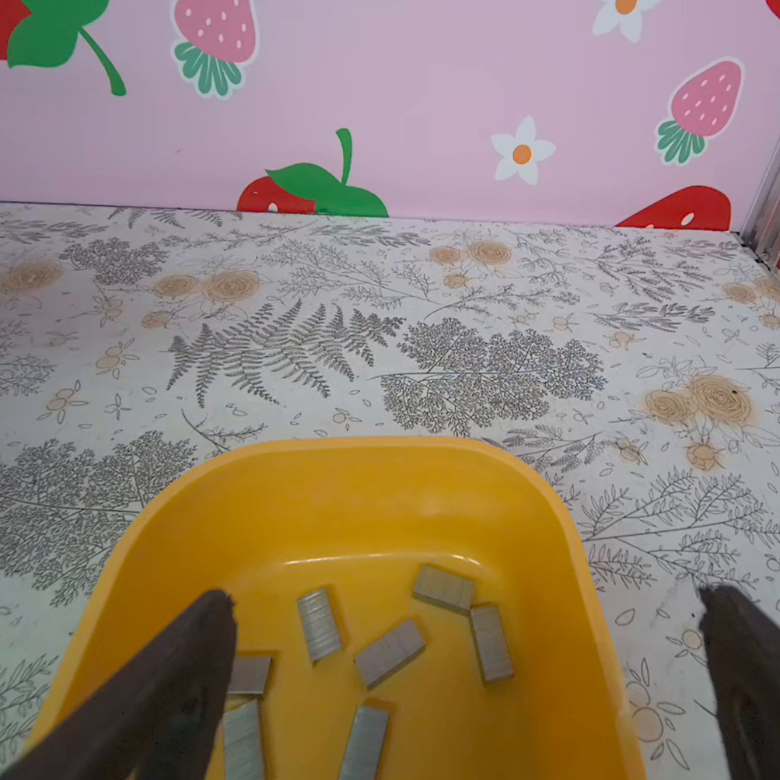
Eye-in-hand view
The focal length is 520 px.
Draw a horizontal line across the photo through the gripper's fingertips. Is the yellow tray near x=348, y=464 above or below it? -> above
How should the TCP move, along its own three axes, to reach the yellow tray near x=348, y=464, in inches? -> left by 1.9 in, then down by 2.5 in, then forward by 4.4 in
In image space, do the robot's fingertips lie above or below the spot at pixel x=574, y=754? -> above
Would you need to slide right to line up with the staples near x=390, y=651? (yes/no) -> no
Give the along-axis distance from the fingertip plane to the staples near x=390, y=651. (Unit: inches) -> 2.9 in
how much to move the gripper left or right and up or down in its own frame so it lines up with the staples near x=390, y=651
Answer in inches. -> left by 1.2 in, then down by 4.9 in
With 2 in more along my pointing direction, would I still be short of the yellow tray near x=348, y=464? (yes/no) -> yes
